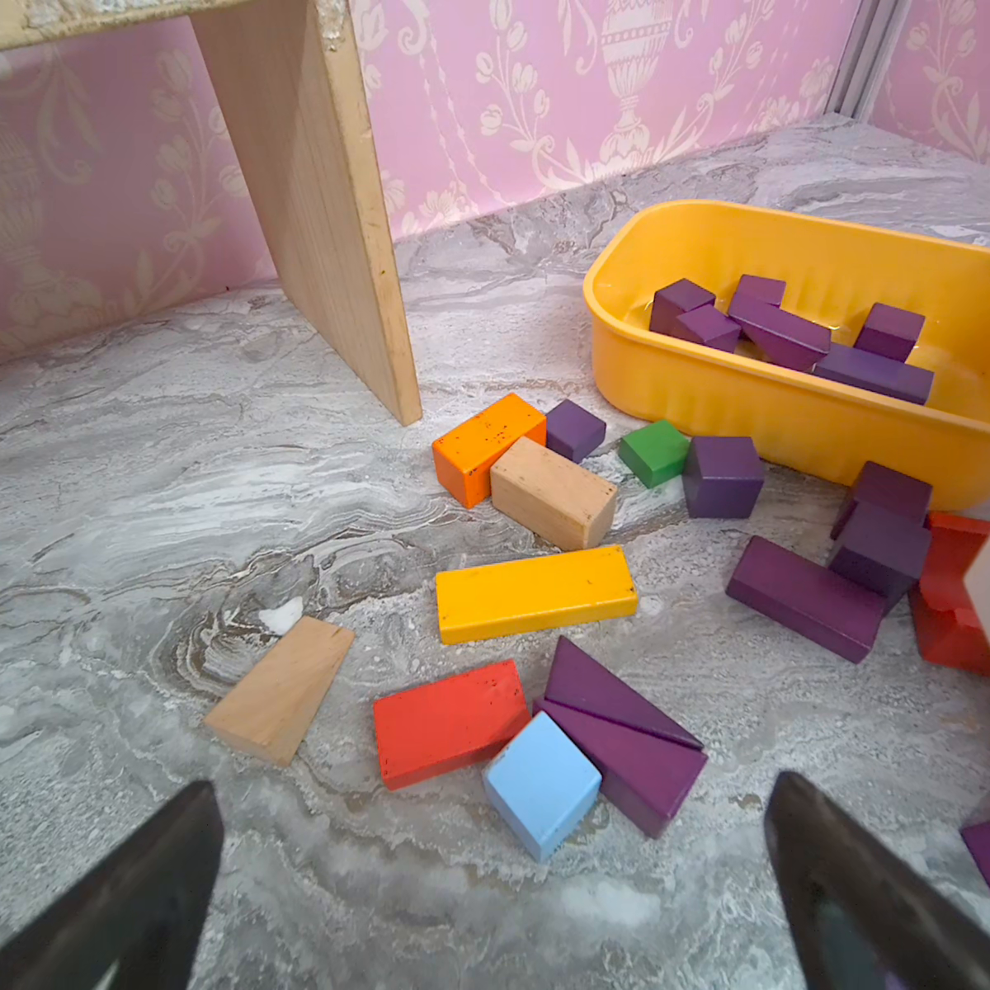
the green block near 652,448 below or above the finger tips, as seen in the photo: above
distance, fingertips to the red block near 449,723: 13.0 cm
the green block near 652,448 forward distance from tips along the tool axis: 22.1 cm
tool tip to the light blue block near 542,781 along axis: 6.5 cm
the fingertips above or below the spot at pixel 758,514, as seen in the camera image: below
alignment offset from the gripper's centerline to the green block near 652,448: right: 8.7 cm, then down: 3.4 cm
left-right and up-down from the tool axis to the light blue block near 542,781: right: 1.6 cm, then down: 8.3 cm
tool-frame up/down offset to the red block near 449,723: down: 8.9 cm
